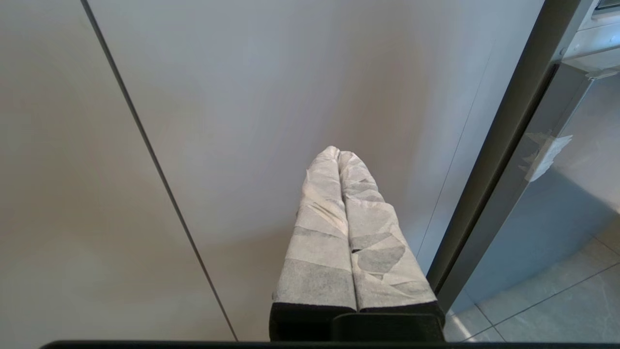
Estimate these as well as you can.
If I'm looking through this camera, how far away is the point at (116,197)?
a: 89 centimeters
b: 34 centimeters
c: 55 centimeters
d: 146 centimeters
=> b
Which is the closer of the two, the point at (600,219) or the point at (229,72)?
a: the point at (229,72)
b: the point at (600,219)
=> a
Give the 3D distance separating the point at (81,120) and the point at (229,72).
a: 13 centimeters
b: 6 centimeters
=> a
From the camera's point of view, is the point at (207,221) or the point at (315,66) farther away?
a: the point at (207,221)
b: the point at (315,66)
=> a
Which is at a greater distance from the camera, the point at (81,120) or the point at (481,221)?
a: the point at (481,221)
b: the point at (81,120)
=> a
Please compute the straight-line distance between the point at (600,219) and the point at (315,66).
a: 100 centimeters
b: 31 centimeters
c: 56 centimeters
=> a
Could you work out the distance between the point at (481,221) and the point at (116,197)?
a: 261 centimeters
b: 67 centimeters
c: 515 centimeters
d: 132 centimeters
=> b
